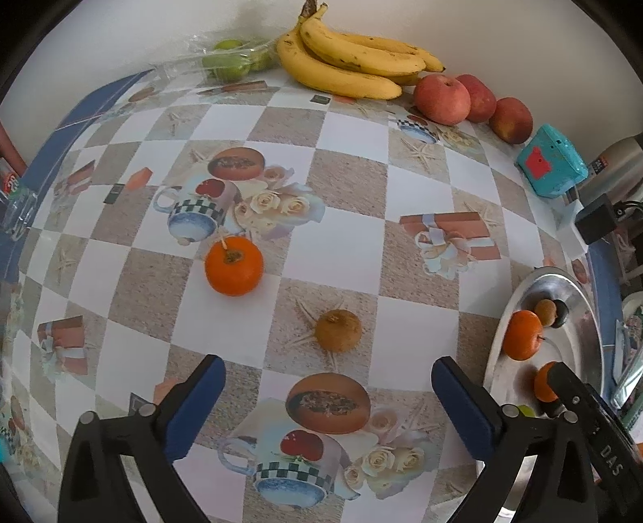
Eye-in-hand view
Prompt: Could you estimate how far the table at (343, 192) is from the camera?
Response: 19.5 cm.

Prompt: Could you estimate how far the spot at (235, 207) is from the camera?
Response: 18.1 cm.

Prompt: Could you estimate how far the spot at (247, 298) is from the camera?
Response: 15.6 cm.

Prompt: Could you estimate how far the spot at (408, 453) is from the camera?
Response: 12.3 cm.

Prompt: Could you estimate how far the spot at (184, 211) is from the camera?
Response: 17.7 cm.

Prompt: Could you estimate how far the spot at (440, 195) is from the camera?
Response: 20.6 cm.

Prompt: Give me the depth of the spot at (258, 263).
Response: 14.5 cm.

